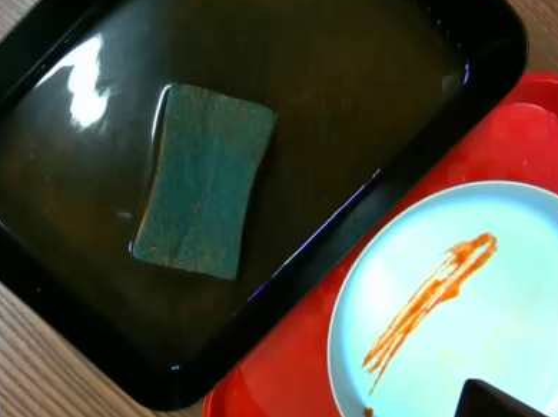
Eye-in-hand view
Moving the tray near (550,142) away from the photo's centre by pulling: which side is the puller on, left or right?
(a) right
(b) left
a
Which way should the camera pan to bring the tray near (550,142) to the centre of the view, right or left?
(a) right
(b) left
a
